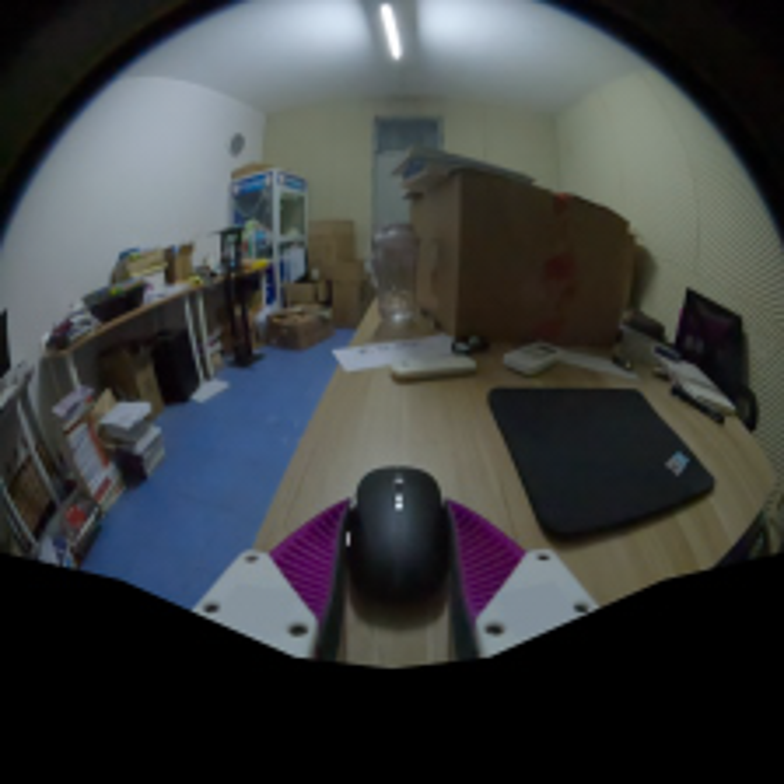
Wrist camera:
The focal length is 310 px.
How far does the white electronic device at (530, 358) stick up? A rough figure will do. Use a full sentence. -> The white electronic device at (530, 358) stands 18 millimeters high.
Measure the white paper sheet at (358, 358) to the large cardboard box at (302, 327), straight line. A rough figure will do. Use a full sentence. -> Measured point to point, the white paper sheet at (358, 358) and the large cardboard box at (302, 327) are 2293 millimeters apart.
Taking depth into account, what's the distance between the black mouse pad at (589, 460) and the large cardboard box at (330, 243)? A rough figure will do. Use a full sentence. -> A string stretched from the black mouse pad at (589, 460) to the large cardboard box at (330, 243) would measure 3206 millimeters.
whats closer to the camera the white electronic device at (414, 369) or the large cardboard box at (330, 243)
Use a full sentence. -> Of the white electronic device at (414, 369) and the large cardboard box at (330, 243), the shallower in depth is the white electronic device.
